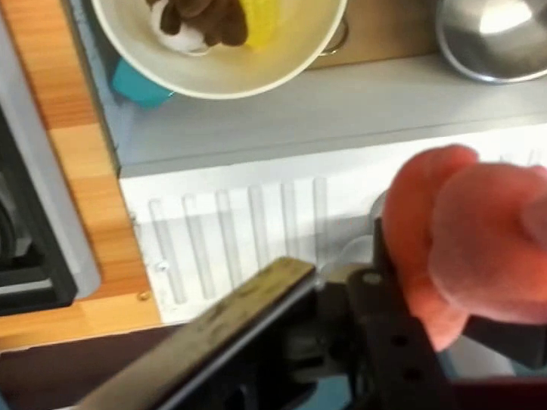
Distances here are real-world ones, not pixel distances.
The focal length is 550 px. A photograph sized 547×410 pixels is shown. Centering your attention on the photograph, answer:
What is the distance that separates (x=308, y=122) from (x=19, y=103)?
0.149 metres

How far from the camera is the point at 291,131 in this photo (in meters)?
0.317

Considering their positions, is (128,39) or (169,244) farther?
(169,244)

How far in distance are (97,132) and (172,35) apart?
0.064 m

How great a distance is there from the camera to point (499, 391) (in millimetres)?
89

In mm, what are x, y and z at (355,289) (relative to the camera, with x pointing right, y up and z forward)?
(18, -19, 123)

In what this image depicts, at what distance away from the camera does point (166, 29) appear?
29.0 centimetres

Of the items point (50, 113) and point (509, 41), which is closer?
point (50, 113)

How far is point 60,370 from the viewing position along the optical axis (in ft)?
1.160

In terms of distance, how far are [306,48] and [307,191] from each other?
79 mm

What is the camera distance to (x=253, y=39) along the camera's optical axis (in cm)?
31.2

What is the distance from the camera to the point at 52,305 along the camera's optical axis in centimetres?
30.8

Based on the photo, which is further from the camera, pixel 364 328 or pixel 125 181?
pixel 125 181

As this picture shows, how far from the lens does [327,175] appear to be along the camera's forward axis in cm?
30.6

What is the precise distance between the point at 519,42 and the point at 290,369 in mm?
290

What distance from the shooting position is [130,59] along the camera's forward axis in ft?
0.906

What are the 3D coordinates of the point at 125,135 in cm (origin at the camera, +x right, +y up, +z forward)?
(-8.0, 3.8, 30.8)
